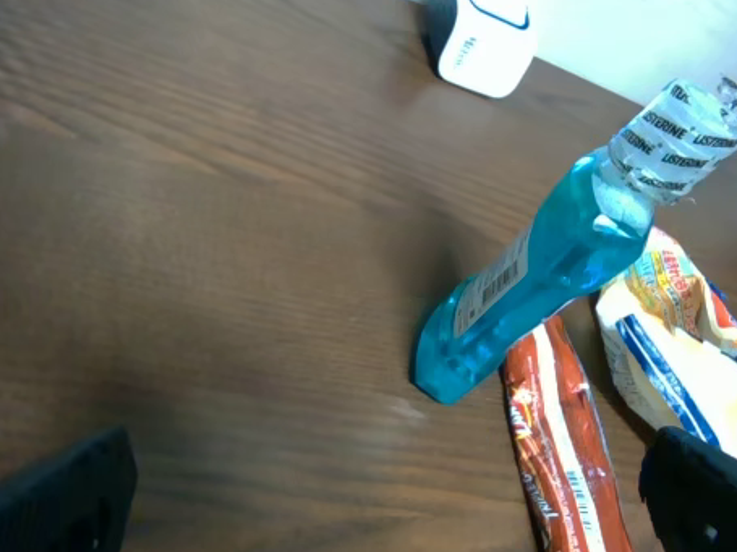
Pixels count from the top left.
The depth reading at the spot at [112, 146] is 28.0 cm.
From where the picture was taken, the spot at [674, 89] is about 17.0 cm away.
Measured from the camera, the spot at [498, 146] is 46.1 cm away.
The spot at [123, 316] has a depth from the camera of 22.9 cm.
